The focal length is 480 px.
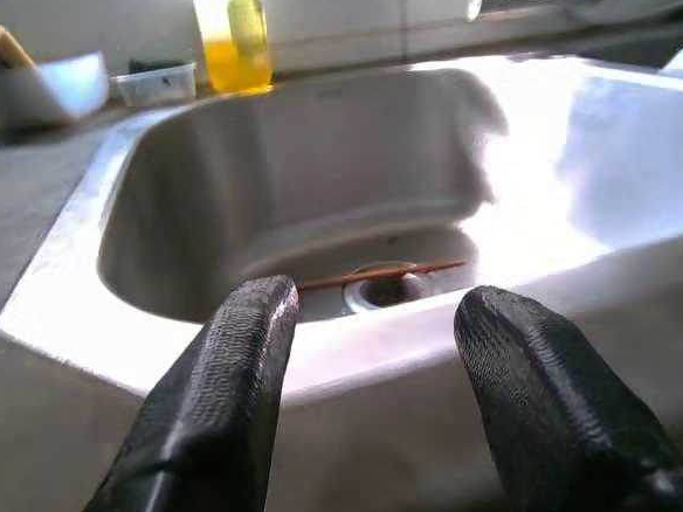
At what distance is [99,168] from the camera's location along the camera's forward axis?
0.32 m

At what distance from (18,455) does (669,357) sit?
160mm

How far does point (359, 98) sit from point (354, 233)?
16.2 cm

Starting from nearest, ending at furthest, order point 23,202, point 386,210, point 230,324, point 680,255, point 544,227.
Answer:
point 230,324 < point 680,255 < point 23,202 < point 544,227 < point 386,210

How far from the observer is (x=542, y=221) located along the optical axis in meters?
0.55

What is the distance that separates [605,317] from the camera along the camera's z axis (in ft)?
0.43

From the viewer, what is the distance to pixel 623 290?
0.464 ft

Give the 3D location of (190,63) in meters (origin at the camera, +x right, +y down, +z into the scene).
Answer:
(-0.158, -0.200, 0.496)

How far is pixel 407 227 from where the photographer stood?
61.4cm

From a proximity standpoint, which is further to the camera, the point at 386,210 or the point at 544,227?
the point at 386,210

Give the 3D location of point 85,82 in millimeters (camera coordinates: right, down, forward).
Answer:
(-241, -164, 449)

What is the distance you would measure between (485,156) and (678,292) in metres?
0.47

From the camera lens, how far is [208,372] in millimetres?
64

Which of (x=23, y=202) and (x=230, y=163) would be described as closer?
(x=23, y=202)

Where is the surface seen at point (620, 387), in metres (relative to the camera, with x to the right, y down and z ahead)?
(0.037, 0.018, 0.063)

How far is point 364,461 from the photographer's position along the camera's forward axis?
101 mm

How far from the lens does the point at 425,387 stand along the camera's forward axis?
11.6cm

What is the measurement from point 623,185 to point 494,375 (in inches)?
17.34

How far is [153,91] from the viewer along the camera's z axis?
48.1 cm

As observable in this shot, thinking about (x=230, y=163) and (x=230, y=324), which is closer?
(x=230, y=324)

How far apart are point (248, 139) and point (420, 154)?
217 millimetres

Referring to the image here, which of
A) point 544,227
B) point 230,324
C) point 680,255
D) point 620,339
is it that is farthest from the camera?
point 544,227

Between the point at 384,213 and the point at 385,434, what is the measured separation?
1.730ft
